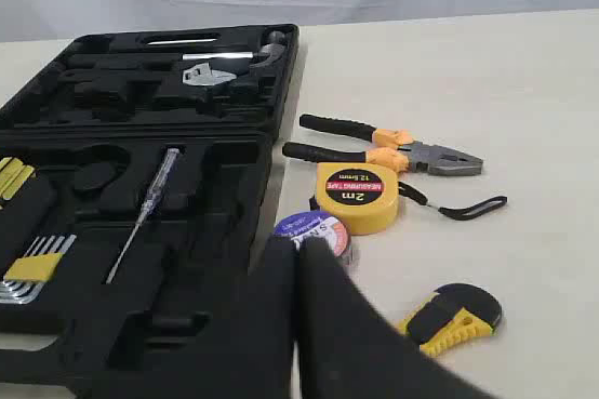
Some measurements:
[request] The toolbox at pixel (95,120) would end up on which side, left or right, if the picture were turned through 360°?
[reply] Left
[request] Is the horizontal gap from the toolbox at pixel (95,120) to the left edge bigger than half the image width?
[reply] No
